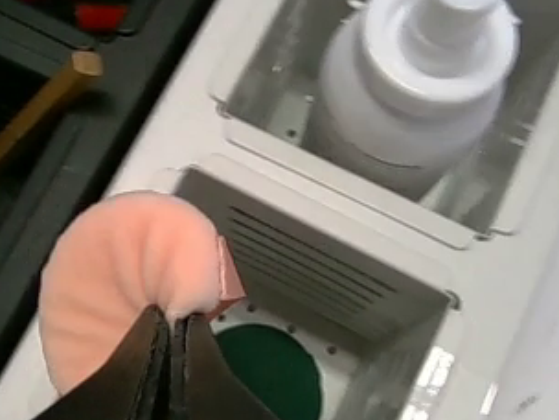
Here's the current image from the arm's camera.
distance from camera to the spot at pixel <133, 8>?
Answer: 19.4 cm
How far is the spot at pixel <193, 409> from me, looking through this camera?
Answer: 9.0 cm
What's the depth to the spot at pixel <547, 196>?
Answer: 18.9 cm
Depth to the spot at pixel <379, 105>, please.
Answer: 16.8 cm
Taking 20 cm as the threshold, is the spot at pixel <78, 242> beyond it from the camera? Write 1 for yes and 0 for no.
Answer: 0
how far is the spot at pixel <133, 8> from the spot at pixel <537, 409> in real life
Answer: 22.6 cm
